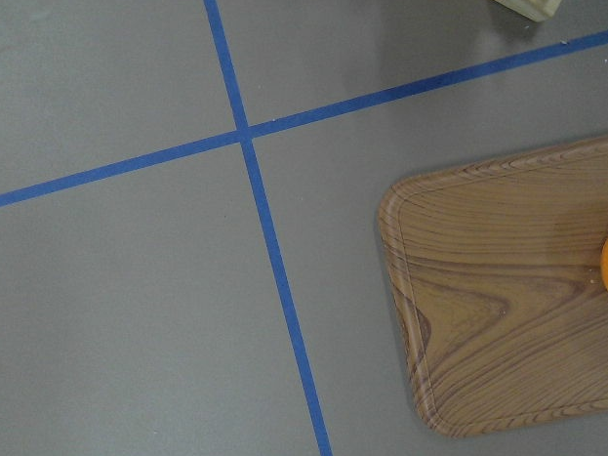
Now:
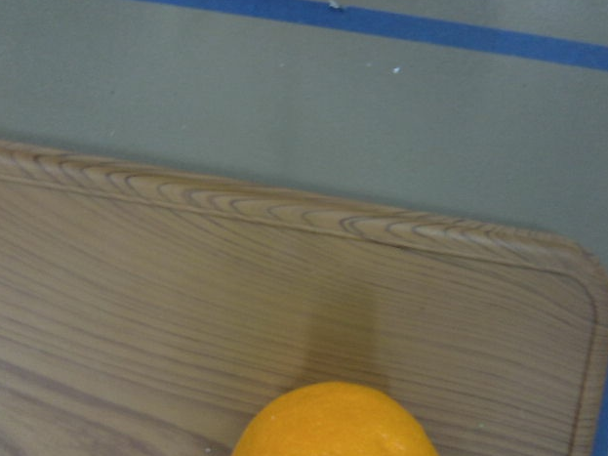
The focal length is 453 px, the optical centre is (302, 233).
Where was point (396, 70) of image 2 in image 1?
[606, 60]
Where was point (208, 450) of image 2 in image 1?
[590, 270]
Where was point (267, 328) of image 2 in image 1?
[598, 206]
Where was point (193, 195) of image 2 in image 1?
[542, 159]
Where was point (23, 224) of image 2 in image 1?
[472, 201]
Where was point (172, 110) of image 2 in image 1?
[506, 126]
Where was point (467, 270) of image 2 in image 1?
out of view
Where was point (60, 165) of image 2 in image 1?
[477, 169]
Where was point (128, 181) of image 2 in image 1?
[510, 164]
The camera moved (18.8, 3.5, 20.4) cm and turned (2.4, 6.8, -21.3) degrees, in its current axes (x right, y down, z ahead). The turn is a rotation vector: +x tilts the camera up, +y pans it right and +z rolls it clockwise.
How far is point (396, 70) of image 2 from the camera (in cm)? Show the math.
Same point in image 1: (606, 60)
Lens distortion: small
Without the rotation = (606, 60) rotated by (-2.4, -6.8, 21.3) degrees = (566, 195)
Disparity in x = 566 - 396 = 170 px
Pixels from centre = 566 - 302 = 264 px
Depth = (focal length * move right - pixels from centre * move ahead) / disparity = (453 * 18.8 - 264 * 20.4) / 170 = (8516.4 - 5385.6) / 170 = 3130.8 / 170 = 18.4 cm
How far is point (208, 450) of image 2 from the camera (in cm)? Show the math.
Same point in image 1: (590, 270)
Lens distortion: small
Without the rotation = (590, 270) rotated by (-2.4, -6.8, 21.3) degrees = (489, 373)
Disparity in x = 489 - 208 = 281 px
Pixels from centre = 489 - 302 = 187 px
Depth = (focal length * move right - pixels from centre * move ahead) / disparity = (453 * 18.8 - 187 * 20.4) / 281 = (8516.4 - 3814.8) / 281 = 4701.6 / 281 = 16.7 cm
